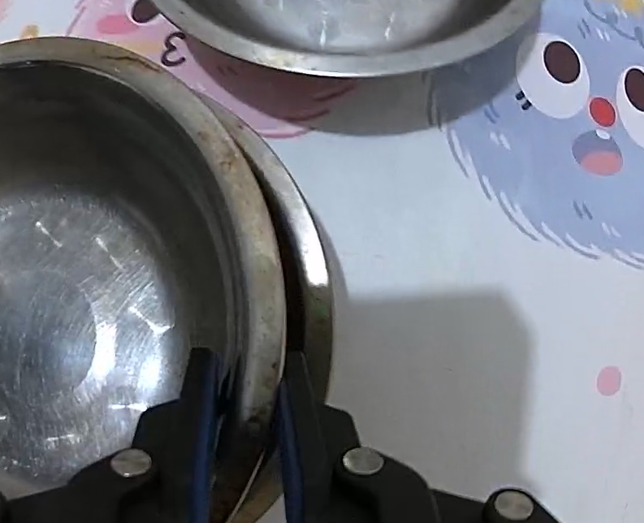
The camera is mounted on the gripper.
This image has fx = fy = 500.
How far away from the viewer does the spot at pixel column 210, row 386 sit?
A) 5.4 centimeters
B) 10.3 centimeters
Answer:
B) 10.3 centimeters
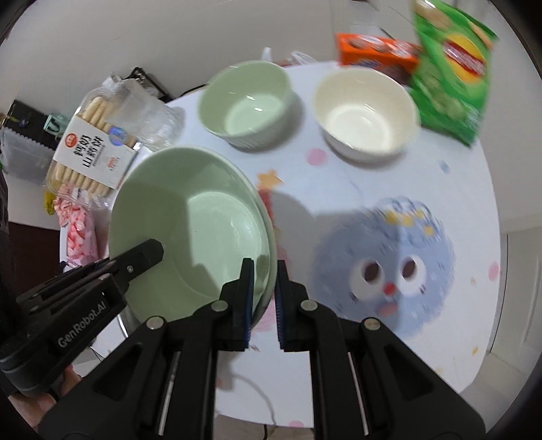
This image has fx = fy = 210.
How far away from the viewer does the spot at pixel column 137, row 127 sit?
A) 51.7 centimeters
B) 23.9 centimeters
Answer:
B) 23.9 centimeters
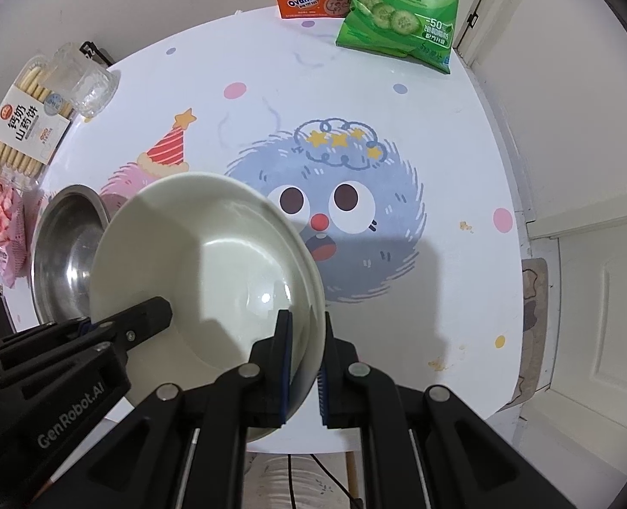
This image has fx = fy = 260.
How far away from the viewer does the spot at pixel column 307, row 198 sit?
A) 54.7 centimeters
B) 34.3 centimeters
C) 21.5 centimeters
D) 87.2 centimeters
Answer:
C) 21.5 centimeters
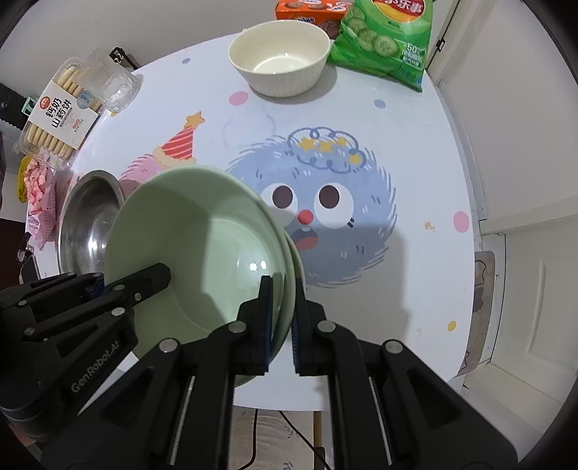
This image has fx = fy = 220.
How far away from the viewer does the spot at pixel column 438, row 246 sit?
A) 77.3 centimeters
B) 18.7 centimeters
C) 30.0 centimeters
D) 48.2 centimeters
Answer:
B) 18.7 centimeters
